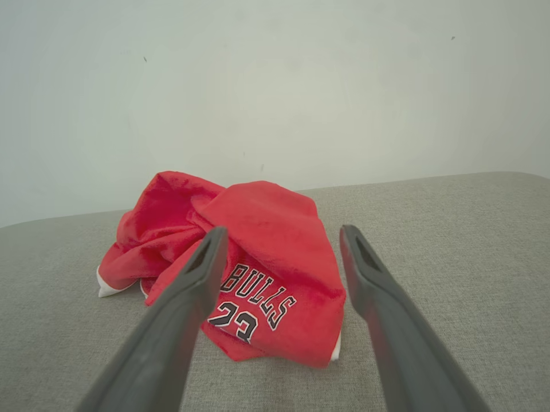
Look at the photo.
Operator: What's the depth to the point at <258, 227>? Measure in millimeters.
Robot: 208
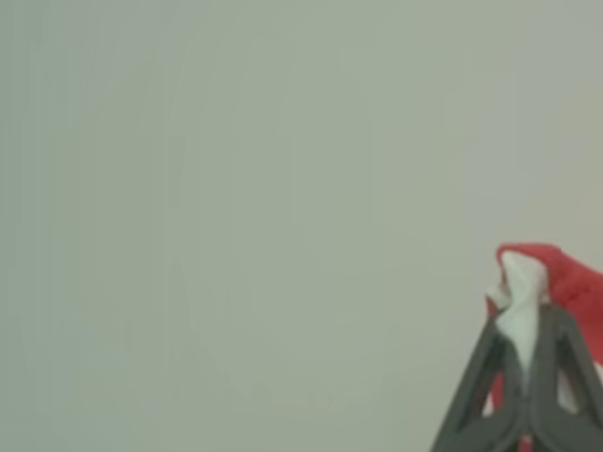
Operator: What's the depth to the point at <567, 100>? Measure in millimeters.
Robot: 235
